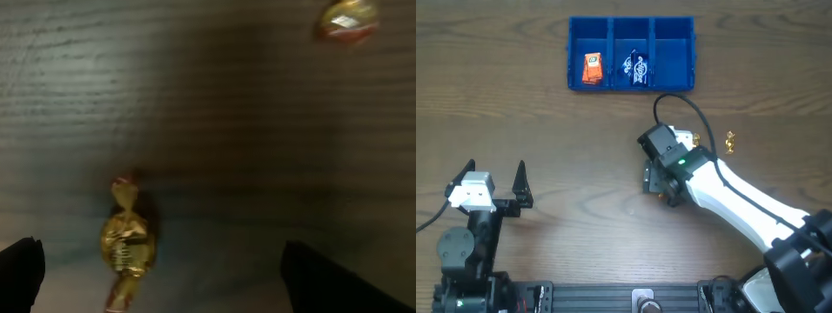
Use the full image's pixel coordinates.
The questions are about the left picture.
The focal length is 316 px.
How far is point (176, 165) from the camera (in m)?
0.124
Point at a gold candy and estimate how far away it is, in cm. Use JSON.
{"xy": [127, 246], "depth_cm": 11.5}
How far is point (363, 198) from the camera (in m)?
0.125
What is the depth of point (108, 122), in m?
0.121
